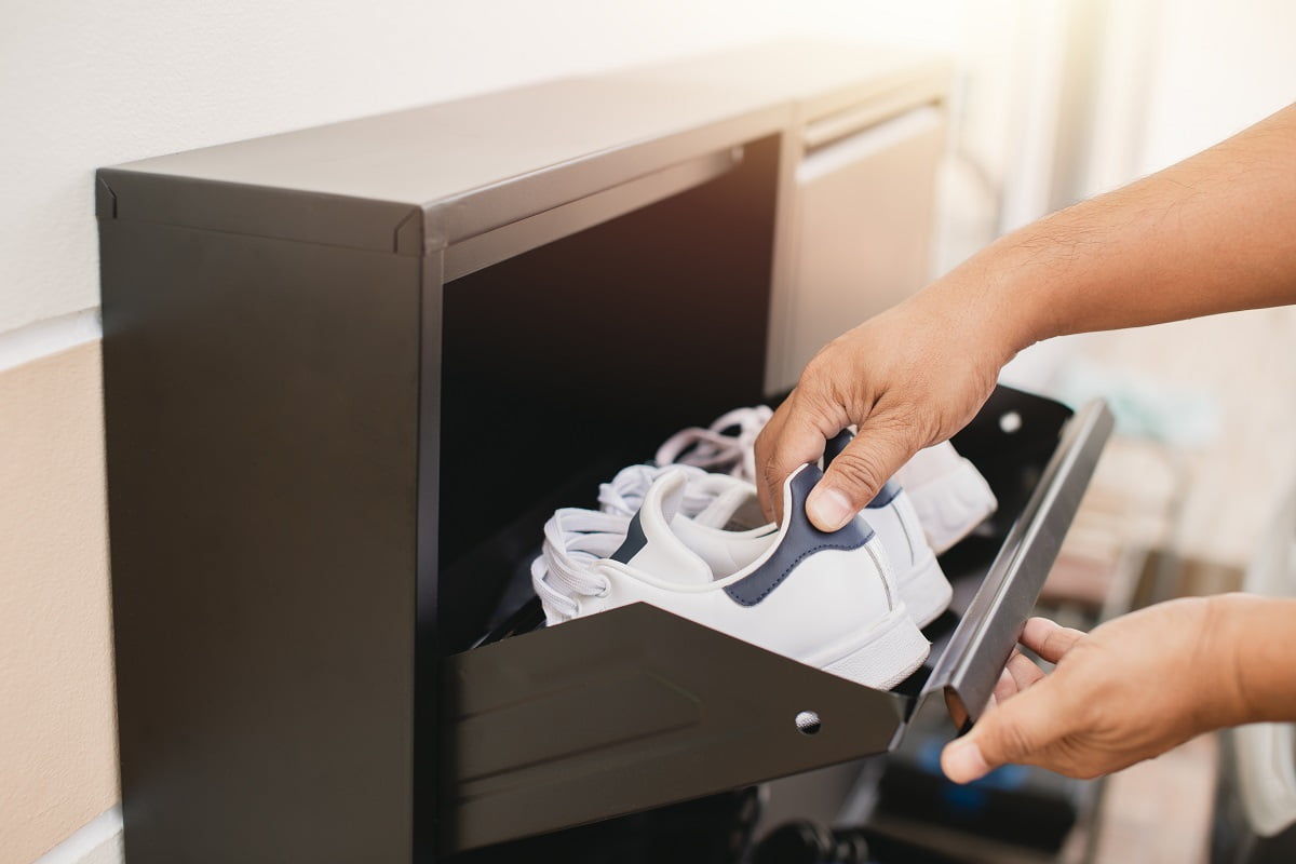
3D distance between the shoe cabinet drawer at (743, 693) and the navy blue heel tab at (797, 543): 9 centimetres.
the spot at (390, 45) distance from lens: 118 centimetres.
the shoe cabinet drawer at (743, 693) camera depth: 93 centimetres.
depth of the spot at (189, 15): 99 centimetres.
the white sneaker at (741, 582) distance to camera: 96 centimetres.
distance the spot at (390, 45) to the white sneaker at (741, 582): 44 centimetres.
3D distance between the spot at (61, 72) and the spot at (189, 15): 10 centimetres.
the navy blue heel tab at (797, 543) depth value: 97 centimetres.
